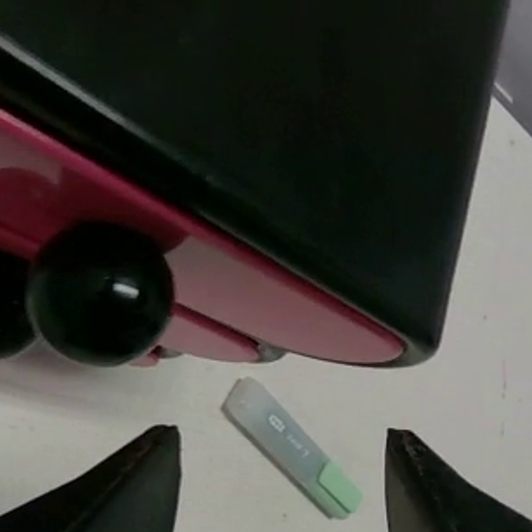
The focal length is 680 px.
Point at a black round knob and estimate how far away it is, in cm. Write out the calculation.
Location: (99, 286)
Edges: (28, 293), (172, 293)
Span in the image = 172 - 28 = 144 px
Physical span: about 2.8 cm
Distance = focal length * physical span / span in the image = 680 * 2.8 / 144 = 13.2 cm
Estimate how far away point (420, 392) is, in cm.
49.7
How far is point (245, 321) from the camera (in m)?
0.187
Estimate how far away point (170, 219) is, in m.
0.128
